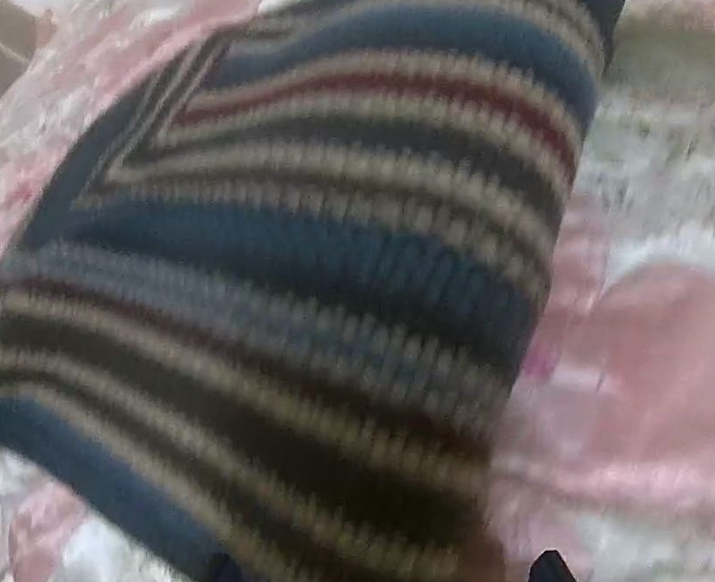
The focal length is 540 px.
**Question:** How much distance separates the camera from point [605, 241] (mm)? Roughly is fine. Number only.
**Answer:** 176

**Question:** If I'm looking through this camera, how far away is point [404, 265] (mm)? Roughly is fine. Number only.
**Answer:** 133

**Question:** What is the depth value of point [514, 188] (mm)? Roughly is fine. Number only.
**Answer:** 138

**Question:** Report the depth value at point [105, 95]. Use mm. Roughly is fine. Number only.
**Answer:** 439

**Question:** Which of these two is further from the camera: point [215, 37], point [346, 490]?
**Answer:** point [215, 37]

